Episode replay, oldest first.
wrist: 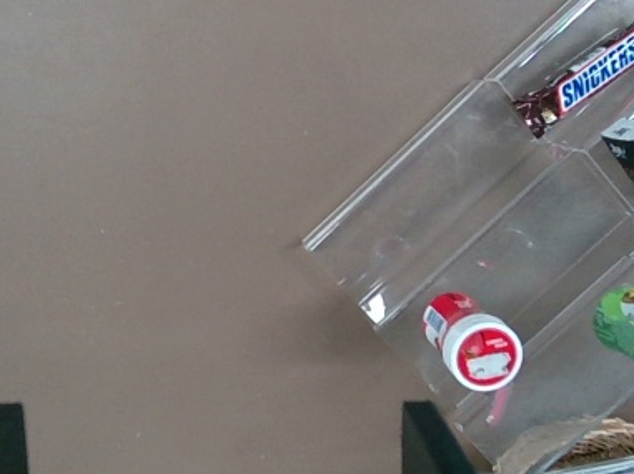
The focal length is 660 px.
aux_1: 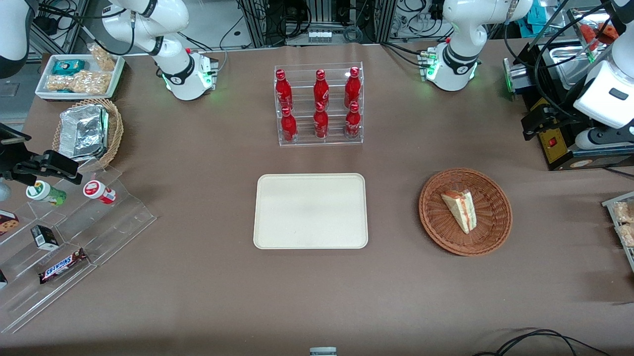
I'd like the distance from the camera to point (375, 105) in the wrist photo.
610mm
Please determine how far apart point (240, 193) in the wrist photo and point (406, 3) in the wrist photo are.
231mm
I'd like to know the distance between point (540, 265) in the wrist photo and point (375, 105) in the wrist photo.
217mm
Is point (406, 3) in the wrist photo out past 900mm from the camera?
no
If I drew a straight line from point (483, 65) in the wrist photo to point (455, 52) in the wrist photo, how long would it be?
29mm
